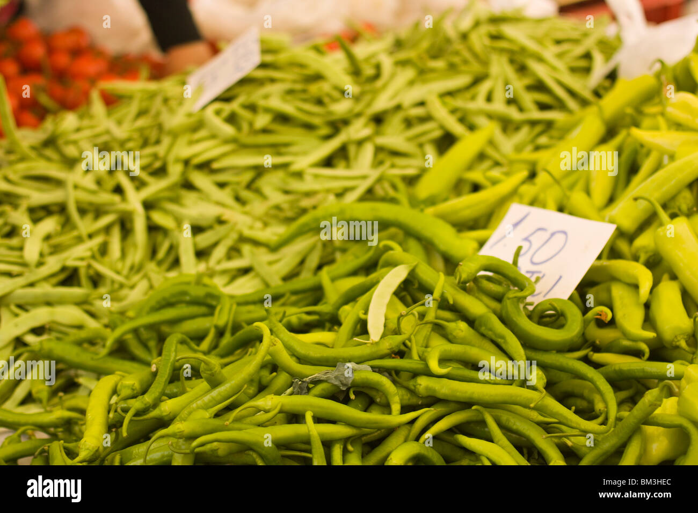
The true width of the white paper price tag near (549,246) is 10.5 cm.
